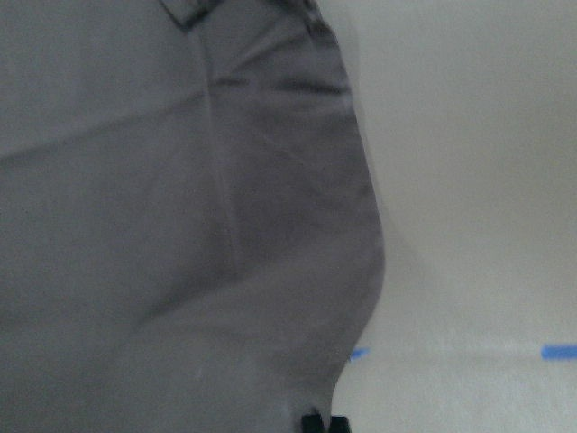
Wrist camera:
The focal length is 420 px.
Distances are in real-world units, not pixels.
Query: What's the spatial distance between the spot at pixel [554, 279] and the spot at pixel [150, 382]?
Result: 28 cm
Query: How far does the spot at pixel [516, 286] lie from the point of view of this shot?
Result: 28 cm
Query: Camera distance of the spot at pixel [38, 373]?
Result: 29 cm
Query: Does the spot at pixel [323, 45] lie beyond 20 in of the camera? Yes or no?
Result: No
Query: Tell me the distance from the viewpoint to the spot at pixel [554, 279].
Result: 28 cm
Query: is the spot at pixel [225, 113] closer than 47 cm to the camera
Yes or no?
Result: Yes
